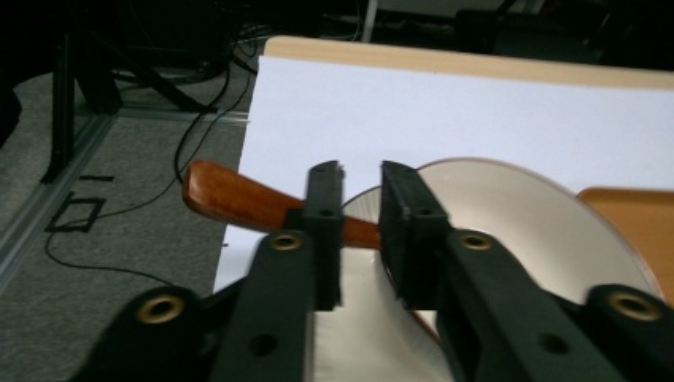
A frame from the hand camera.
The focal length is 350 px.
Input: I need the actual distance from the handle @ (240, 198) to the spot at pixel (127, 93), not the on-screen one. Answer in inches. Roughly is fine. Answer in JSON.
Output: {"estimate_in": 61}
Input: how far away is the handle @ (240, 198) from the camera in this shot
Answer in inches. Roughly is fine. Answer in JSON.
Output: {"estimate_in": 4}
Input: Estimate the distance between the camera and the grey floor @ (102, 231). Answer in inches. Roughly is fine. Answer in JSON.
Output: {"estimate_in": 37}
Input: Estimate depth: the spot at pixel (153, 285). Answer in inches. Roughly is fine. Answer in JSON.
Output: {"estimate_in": 34}
